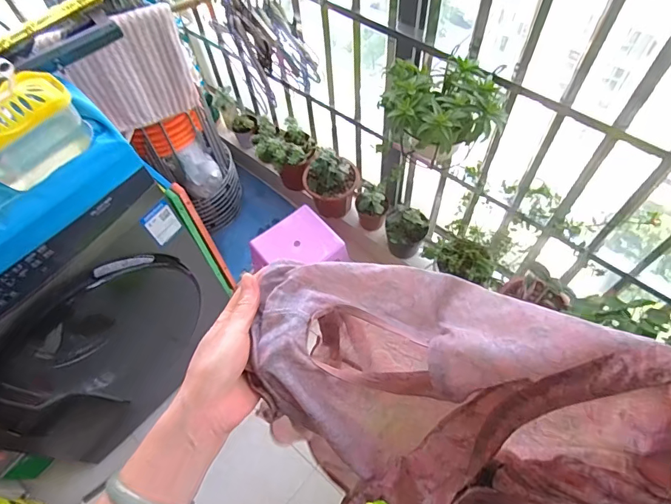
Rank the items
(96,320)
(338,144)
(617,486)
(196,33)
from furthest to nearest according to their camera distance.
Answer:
(196,33), (338,144), (96,320), (617,486)

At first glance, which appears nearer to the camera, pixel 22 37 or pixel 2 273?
pixel 2 273

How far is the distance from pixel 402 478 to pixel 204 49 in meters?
1.671

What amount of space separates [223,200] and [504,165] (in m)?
0.990

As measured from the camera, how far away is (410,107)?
81.9cm

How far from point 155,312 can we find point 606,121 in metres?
1.188

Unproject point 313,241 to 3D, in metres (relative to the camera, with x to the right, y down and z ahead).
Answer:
(-0.071, -0.032, 1.375)

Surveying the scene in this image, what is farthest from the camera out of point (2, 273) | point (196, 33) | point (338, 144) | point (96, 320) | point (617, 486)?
point (196, 33)

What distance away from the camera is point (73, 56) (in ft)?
2.761

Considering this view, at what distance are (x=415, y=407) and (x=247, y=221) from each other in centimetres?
129.9

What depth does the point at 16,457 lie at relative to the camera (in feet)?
3.687

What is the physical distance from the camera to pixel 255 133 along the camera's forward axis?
1649mm

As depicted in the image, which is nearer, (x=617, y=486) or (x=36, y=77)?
(x=617, y=486)

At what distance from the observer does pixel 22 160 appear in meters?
0.718

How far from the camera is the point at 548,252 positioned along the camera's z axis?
1140 mm

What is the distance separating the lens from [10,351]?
0.781 m

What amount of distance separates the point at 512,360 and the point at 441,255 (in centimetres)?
94.9

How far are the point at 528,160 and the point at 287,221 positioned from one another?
0.728 meters

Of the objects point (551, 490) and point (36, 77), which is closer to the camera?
point (551, 490)

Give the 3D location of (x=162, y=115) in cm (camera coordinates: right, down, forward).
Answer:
(-47.4, -37.5, 118.2)

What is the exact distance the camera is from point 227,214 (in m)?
1.658

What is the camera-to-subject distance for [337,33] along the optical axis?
1135mm

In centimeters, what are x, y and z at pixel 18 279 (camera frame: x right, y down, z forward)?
(-52.4, 4.5, 71.4)
